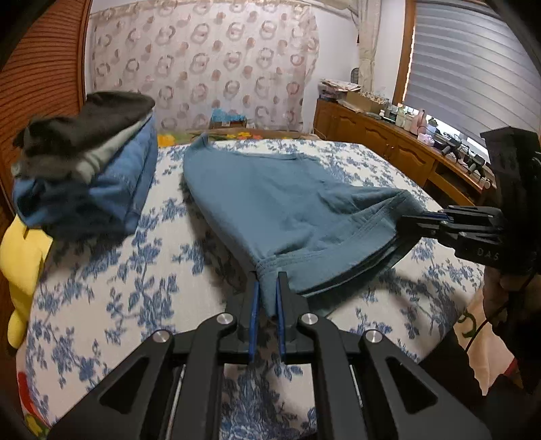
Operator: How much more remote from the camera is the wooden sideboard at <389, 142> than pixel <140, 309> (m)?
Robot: 1.155
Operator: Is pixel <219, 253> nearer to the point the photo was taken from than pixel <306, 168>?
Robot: yes
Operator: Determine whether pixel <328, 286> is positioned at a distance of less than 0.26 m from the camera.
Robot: yes
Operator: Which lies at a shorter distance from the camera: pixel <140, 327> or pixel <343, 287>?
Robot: pixel <140, 327>
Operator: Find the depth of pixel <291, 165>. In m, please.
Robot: 0.327
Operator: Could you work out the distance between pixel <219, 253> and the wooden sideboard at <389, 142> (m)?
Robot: 1.595
